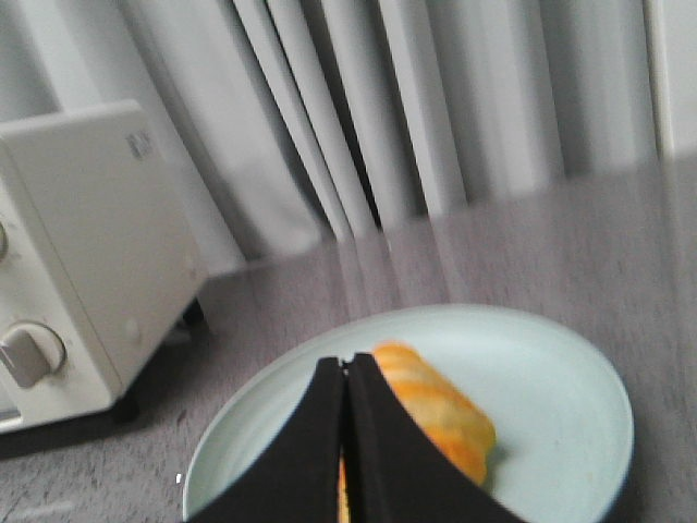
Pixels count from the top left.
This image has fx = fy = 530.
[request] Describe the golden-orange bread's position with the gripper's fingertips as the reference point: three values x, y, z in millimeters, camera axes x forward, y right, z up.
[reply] 103, 36, -34
